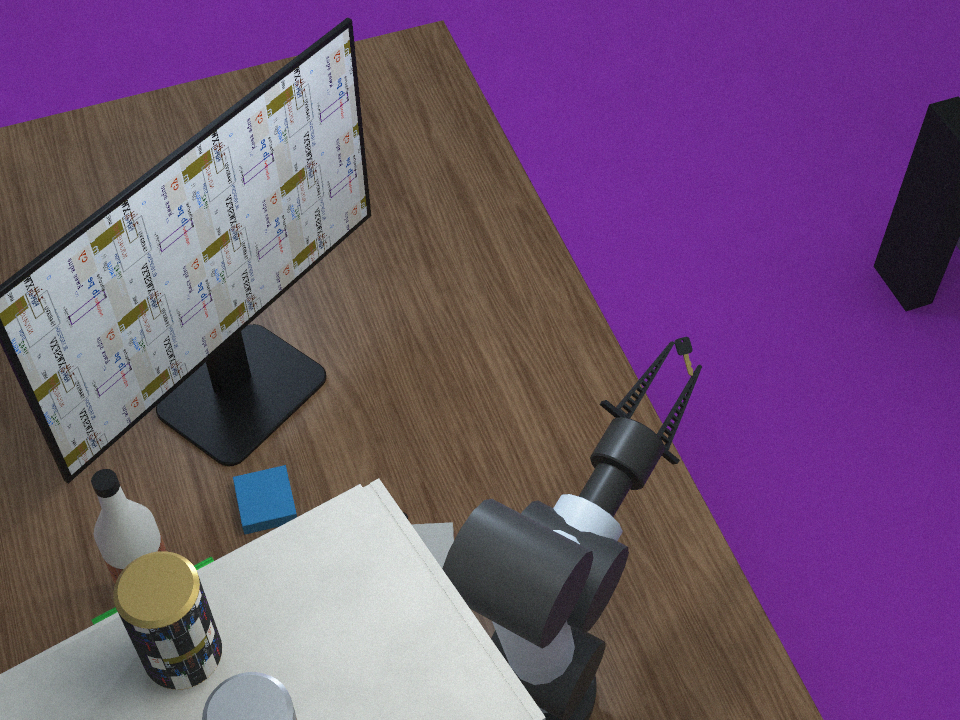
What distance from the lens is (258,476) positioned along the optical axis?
1953mm

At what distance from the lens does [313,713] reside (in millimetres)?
1125

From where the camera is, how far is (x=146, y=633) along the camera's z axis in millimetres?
1050

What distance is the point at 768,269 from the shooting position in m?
3.374

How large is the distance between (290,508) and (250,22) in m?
2.366

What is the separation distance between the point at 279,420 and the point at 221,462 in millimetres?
106

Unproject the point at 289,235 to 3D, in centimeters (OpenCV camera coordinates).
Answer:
(-26.9, -17.6, 194.1)

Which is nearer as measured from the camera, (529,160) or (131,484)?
(131,484)

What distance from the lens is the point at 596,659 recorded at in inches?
66.28

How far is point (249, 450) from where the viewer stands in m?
1.997

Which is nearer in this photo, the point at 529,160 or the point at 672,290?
the point at 672,290

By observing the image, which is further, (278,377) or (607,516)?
(278,377)

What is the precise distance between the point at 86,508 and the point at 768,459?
162.0 centimetres

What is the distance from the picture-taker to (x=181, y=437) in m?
2.022

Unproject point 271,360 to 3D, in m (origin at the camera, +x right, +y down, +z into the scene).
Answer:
(-0.317, 0.001, 2.094)

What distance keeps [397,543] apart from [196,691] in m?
0.212

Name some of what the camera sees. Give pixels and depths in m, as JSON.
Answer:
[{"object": "box", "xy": [264, 499], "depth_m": 1.930}, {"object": "monitor", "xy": [196, 274], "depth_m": 1.807}]

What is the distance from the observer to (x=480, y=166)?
92.65 inches
